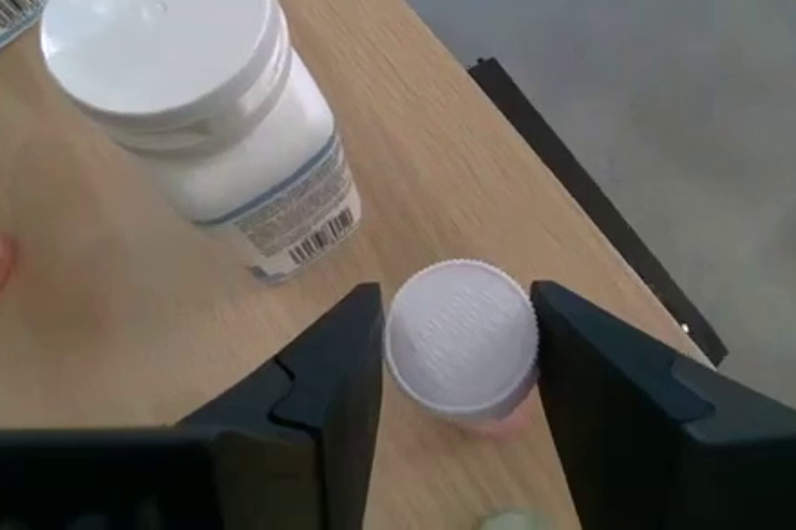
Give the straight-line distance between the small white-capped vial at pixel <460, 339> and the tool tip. Approximately 1.6 centimeters
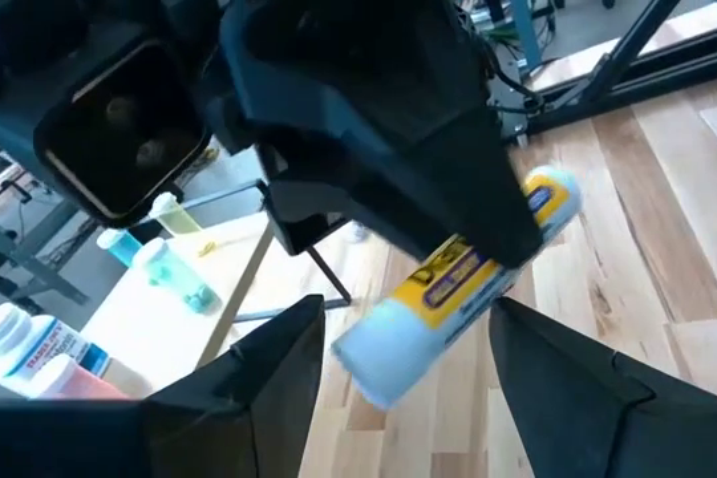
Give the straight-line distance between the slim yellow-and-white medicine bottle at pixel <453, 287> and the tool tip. Approximately 1.3 centimeters
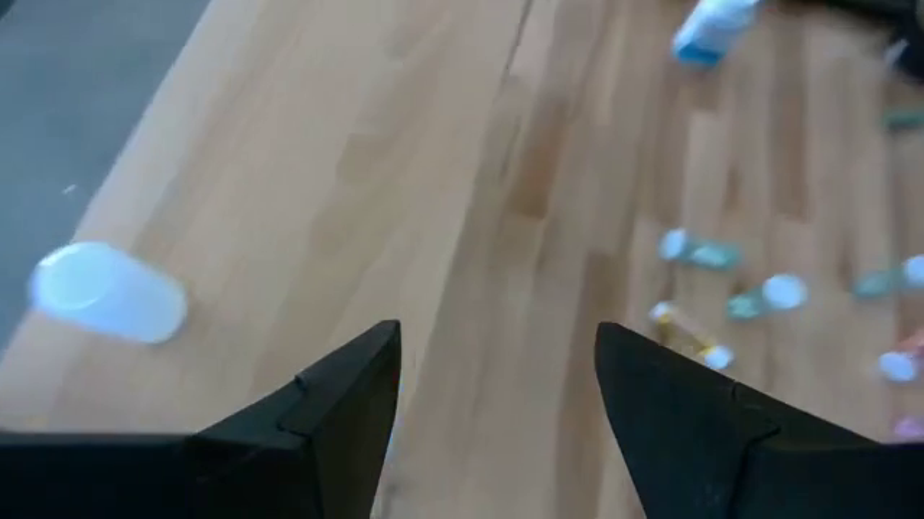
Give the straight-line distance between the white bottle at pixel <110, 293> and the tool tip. Approximately 16.3 centimeters
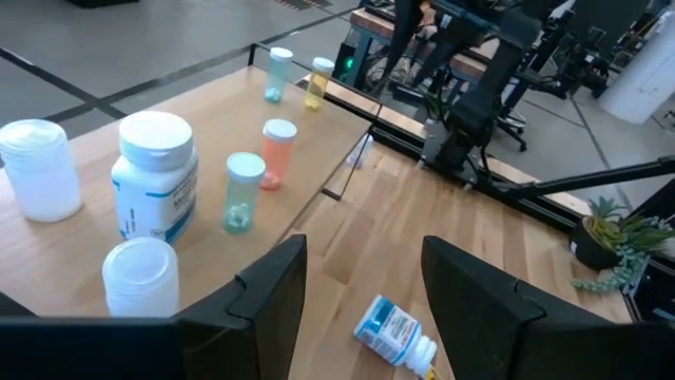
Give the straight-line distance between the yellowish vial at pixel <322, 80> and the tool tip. Approximately 35.8 centimeters
